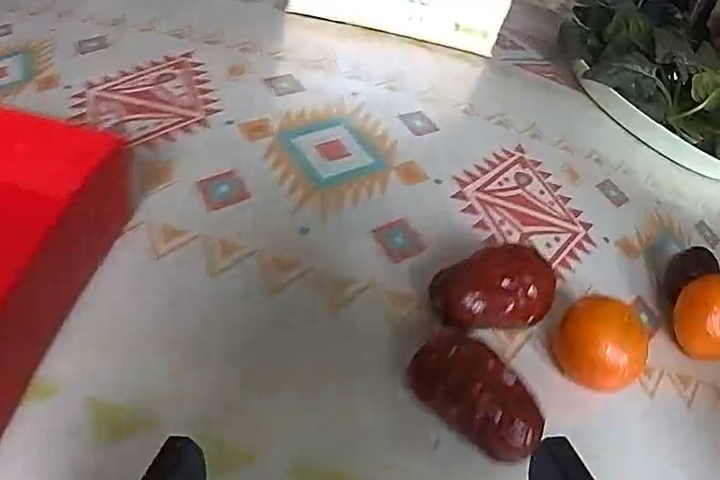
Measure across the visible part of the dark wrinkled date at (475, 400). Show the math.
Actual span: about 2.3 cm
Edges: (452, 427), (506, 366)
Span in the image = sqrt((506 - 452)^2 + (427 - 366)^2) = 81 px
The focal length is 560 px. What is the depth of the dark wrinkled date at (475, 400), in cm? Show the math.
Depth = focal length * actual span / span in the image = 560 * 2.3 / 81 = 15.9 cm
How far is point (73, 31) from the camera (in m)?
0.26
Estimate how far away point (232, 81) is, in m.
0.26
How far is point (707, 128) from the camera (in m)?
0.32
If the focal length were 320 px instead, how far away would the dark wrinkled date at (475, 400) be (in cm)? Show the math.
Depth = focal length * actual span / span in the image = 320 * 2.3 / 81 = 9.1 cm
